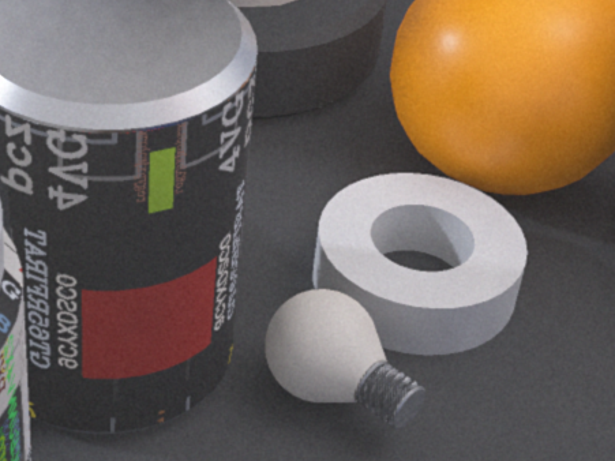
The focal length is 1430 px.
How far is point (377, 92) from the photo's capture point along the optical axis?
1.747 feet

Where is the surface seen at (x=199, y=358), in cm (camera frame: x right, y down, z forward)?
(-2.9, 3.4, 38.5)

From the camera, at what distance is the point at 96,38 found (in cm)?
34.2

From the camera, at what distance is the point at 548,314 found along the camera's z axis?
44.7 centimetres

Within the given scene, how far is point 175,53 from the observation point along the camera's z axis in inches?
13.40

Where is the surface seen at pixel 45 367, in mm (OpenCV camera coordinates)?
(-69, 36, 372)

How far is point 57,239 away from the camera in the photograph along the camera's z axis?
0.34 m

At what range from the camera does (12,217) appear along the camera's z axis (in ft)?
1.13

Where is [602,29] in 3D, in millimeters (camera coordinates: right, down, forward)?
(91, -62, 447)

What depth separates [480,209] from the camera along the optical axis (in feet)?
1.49

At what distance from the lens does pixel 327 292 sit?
0.40 m

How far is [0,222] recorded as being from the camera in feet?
0.93
